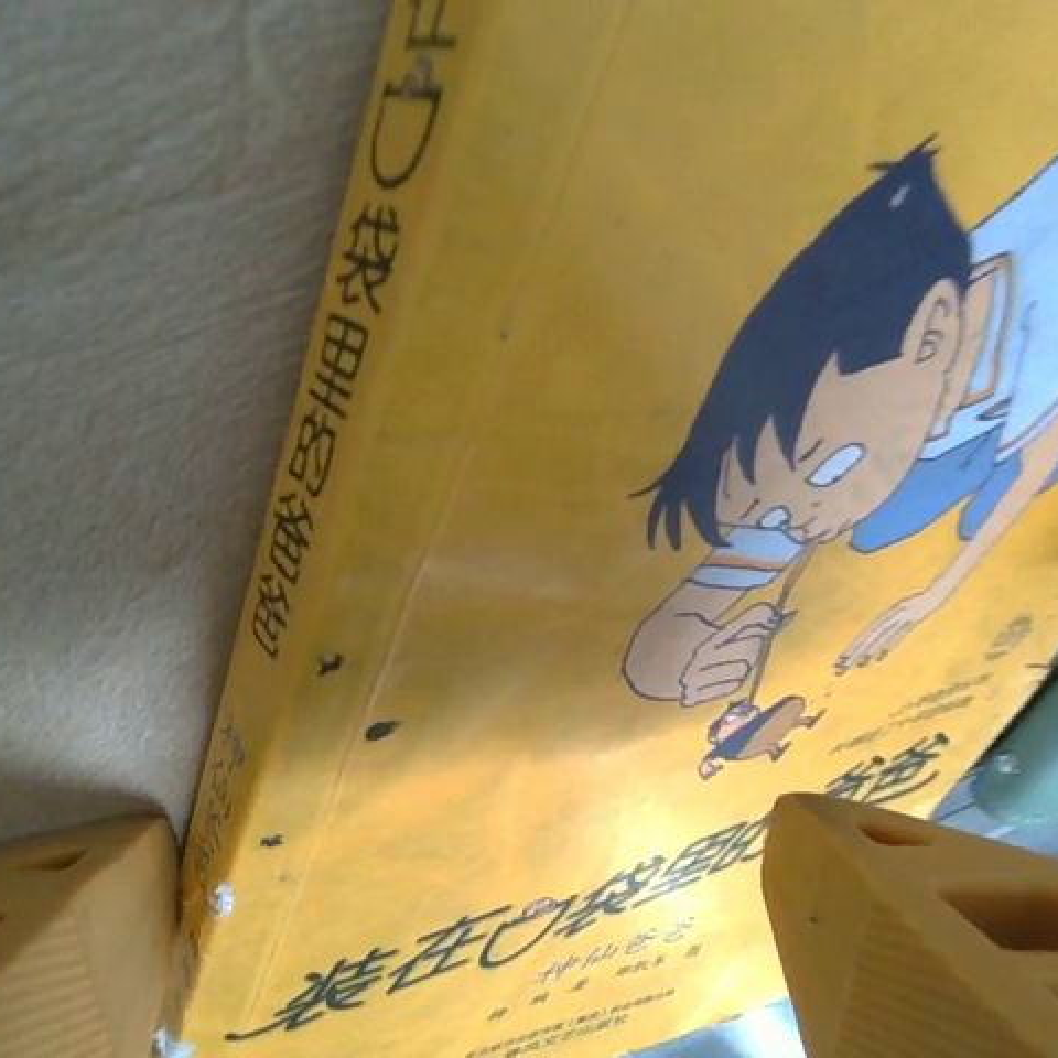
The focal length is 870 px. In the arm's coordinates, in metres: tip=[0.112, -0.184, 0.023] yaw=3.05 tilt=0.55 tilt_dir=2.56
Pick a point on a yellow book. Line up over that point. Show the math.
Yellow book: at (732, 419)
Going straight down, the gripper lands at: (464, 831)
Error right in the picture ≈ 0.025 m
Error up in the picture ≈ 0.046 m
Picture right, in the arm's axes = (cos(yaw), sin(yaw)) = (cos(3.05), sin(3.05)) = (-0.996, 0.091)
Picture up, in the arm's axes = (-sin(yaw), cos(yaw)) = (-0.091, -0.996)
Move = error right * picture right + error up * picture up = 0.025 * (-0.996, 0.091) + 0.046 * (-0.091, -0.996) = (-0.029, -0.044) m
Target = tip + move = (0.112, -0.184) + (-0.029, -0.044) = (0.083, -0.228) m
Length of the move = sqrt((-0.029)^2 + (-0.044)^2) = 0.053 m
Lined up to begin with (within 0.02 m)? 0.053 >= 0.02, so no
